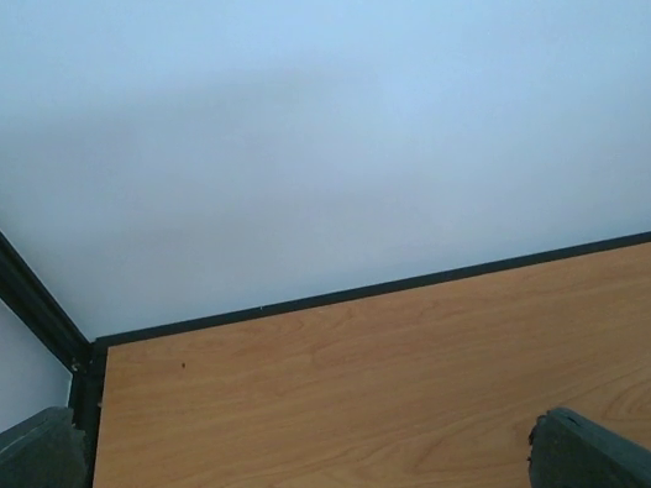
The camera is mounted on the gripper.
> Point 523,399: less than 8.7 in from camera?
nope
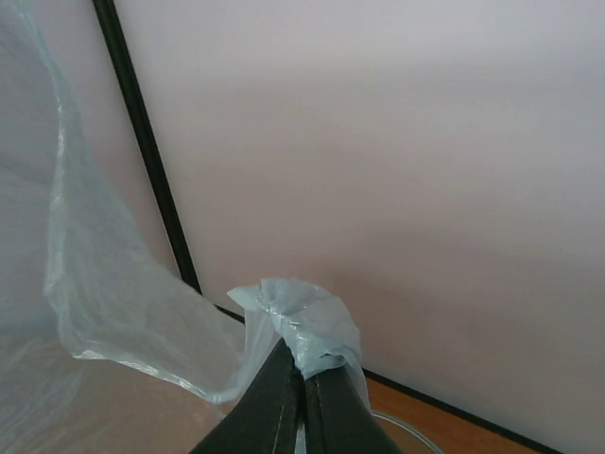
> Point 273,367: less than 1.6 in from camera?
nope
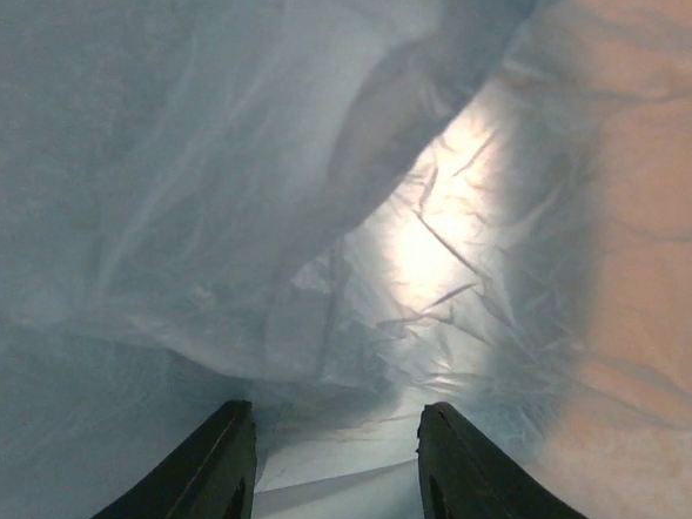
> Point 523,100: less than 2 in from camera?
nope
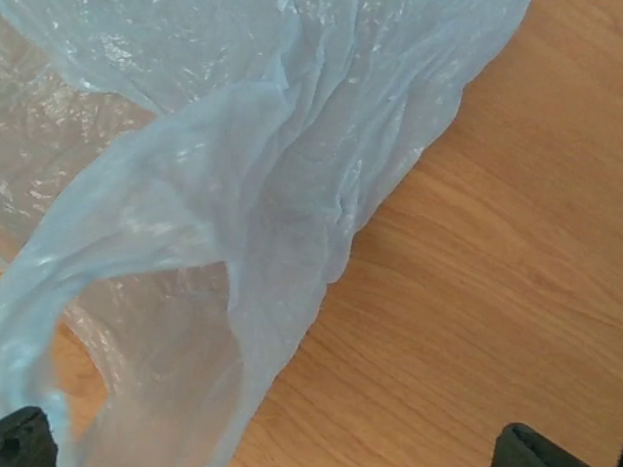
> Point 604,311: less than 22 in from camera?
yep
